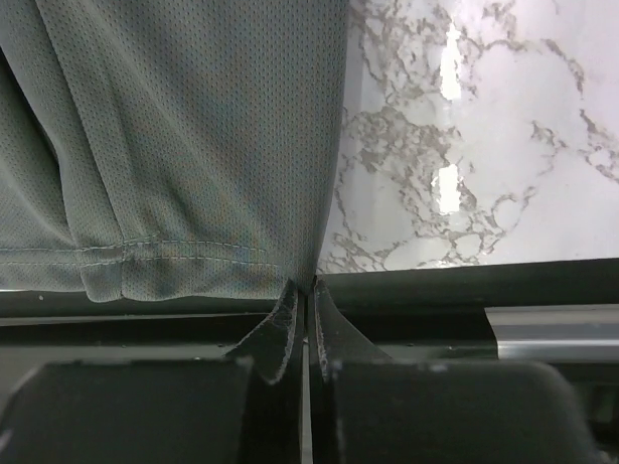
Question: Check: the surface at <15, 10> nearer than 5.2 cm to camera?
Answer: no

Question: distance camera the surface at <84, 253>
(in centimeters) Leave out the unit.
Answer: 15.6

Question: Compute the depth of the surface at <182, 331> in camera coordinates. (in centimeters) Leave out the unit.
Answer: 18.5

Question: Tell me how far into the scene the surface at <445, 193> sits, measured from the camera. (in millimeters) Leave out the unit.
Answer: 125

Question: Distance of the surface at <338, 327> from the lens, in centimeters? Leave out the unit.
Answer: 9.6

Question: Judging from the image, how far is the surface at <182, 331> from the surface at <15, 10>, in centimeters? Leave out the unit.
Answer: 13.4

